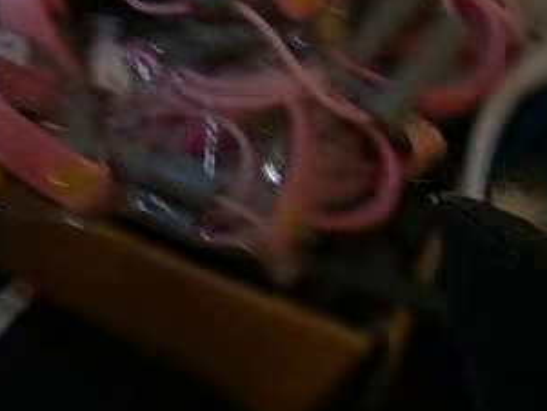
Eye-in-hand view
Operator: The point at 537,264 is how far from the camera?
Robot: About 9.3cm from the camera.
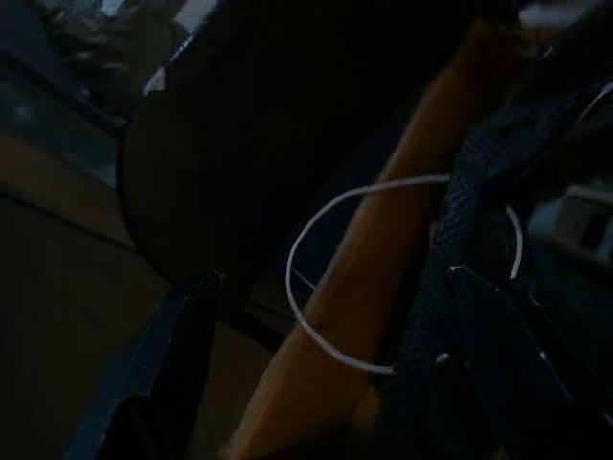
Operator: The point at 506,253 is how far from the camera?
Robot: About 30.9cm from the camera.
